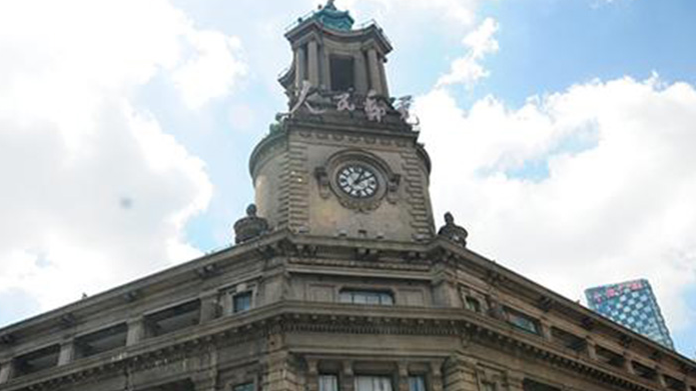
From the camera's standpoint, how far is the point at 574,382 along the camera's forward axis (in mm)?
32830

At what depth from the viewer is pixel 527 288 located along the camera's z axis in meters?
33.7

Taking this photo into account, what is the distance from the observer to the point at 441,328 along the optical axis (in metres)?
27.4

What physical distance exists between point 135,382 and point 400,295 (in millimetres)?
11534

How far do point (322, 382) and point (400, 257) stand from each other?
649cm

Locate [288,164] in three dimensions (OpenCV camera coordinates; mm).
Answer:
(-2783, -1463, 32449)

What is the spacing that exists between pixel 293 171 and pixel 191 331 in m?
8.81

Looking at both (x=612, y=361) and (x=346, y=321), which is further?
(x=612, y=361)

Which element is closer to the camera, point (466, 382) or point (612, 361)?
point (466, 382)

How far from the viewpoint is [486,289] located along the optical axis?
3129 cm

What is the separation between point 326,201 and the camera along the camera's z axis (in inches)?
1243

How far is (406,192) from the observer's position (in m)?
33.0

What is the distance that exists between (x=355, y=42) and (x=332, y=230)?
1679cm

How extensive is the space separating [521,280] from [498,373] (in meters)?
6.24

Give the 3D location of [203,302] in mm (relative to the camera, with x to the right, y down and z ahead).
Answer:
(-6147, 4567, 29379)

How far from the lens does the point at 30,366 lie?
112 feet

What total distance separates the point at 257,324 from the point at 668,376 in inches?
1191

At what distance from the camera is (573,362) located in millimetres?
32581

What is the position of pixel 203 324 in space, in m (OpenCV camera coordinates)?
(-5.76, 5.16, 27.53)

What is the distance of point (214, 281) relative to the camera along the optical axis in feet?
97.3
